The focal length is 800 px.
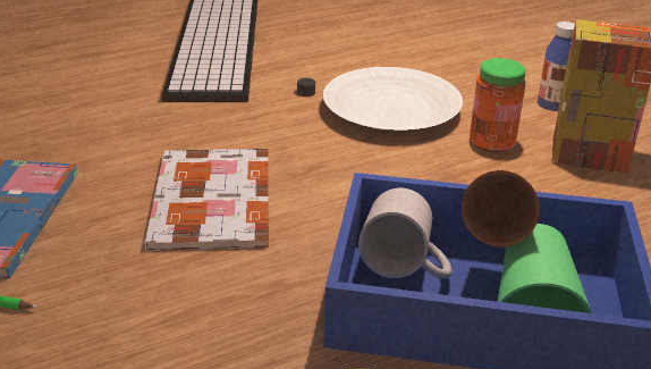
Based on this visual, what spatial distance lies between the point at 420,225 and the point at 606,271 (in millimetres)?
232

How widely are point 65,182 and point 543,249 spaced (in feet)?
1.89

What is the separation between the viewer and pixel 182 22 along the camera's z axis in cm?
146.7

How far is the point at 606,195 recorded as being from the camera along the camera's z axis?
39.65 inches

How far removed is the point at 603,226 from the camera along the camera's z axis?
0.87 m

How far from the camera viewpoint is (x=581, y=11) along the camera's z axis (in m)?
1.55

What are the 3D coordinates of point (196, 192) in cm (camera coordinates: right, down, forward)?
(-15.8, 1.0, 97.6)

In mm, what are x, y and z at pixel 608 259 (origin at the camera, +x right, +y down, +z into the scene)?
(314, 83, 895)

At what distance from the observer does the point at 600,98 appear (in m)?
1.01

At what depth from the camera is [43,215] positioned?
0.93 metres

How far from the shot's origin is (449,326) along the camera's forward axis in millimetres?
735

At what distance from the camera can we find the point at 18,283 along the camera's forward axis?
84.4 centimetres

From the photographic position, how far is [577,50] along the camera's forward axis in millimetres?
981

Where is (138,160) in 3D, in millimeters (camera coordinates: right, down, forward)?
(-247, -32, 1055)

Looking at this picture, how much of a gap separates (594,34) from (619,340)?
43.0 cm
